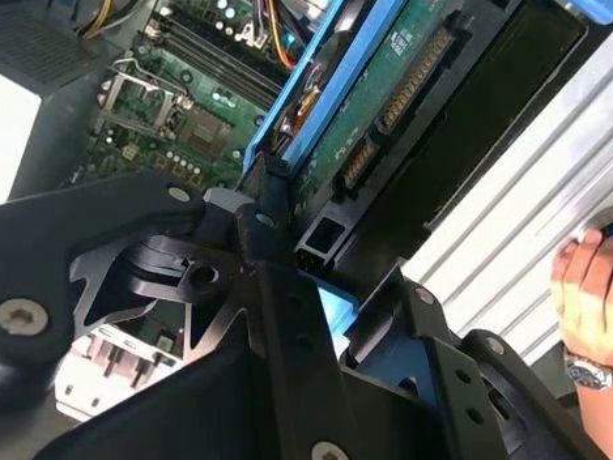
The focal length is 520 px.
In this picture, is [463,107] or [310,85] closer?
[463,107]

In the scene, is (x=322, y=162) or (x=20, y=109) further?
(x=20, y=109)

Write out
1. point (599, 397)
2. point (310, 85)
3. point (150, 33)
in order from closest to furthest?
point (310, 85), point (150, 33), point (599, 397)

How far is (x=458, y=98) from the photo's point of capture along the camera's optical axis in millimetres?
108

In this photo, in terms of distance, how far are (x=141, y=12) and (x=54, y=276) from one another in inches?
16.48

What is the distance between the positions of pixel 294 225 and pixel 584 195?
1.522 feet

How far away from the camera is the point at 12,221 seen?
78mm

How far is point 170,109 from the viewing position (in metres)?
0.463

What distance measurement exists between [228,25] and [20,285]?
0.396m

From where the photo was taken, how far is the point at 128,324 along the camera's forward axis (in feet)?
1.334

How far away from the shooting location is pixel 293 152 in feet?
0.516

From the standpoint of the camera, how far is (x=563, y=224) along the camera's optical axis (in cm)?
52.3

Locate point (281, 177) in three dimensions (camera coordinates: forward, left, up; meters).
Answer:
(0.150, 0.007, 0.015)

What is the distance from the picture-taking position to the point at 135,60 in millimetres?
437

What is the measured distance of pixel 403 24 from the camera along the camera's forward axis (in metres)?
0.123

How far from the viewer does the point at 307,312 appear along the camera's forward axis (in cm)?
8.8

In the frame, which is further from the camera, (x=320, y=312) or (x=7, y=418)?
(x=320, y=312)

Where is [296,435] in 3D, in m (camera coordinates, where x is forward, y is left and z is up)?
(0.065, 0.001, -0.026)

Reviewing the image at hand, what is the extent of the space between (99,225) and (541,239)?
1.716ft

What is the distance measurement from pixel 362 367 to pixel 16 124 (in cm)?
31.2

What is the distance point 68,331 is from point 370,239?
7.4 centimetres

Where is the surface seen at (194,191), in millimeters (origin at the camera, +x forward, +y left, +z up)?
(112, 24, 8)

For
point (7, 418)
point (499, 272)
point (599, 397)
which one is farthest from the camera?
point (599, 397)
